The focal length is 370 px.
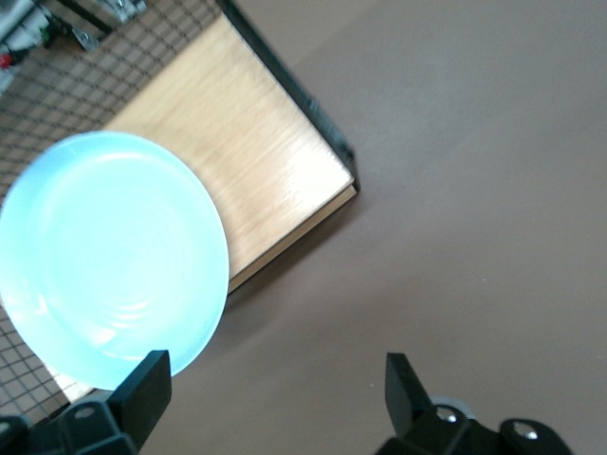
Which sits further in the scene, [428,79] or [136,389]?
[428,79]

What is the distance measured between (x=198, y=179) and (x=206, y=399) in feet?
1.05

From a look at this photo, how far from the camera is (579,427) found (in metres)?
0.39

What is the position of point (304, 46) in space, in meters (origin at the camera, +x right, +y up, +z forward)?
(-0.001, 0.204, 0.409)

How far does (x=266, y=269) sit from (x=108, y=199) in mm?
201

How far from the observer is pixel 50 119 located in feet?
1.53

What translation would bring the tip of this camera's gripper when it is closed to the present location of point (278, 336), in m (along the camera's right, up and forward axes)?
(-0.022, -0.067, 0.271)

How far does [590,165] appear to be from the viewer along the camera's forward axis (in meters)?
0.37

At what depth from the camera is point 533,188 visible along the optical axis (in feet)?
1.25

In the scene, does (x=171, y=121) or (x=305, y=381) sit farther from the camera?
(x=305, y=381)

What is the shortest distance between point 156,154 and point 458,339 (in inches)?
13.95

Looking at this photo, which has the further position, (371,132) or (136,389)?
(371,132)

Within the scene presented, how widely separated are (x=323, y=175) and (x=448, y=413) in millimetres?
176

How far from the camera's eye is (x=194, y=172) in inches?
10.54

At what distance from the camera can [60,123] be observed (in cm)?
46.6

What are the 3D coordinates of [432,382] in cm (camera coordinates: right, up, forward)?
(14.1, -17.2, 40.8)

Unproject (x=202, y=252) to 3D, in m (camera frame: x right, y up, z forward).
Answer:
(-0.075, -0.017, 0.265)

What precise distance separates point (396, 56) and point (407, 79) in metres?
0.03

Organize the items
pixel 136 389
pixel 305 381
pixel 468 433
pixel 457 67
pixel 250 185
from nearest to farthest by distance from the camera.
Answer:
pixel 468 433 → pixel 136 389 → pixel 250 185 → pixel 457 67 → pixel 305 381

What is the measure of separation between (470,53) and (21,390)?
698 millimetres

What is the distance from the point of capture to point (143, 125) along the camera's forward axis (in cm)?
27.1

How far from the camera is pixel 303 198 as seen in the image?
0.839 ft

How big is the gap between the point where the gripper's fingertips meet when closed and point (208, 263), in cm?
12.1

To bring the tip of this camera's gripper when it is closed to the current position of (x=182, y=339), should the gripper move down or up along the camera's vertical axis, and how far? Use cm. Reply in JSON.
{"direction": "down", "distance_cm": 2.2}

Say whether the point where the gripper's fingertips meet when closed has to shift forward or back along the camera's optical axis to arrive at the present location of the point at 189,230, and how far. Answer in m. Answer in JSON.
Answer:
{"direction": "forward", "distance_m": 0.103}

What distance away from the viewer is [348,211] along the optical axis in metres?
0.41

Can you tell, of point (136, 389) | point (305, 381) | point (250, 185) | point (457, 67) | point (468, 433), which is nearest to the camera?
point (468, 433)
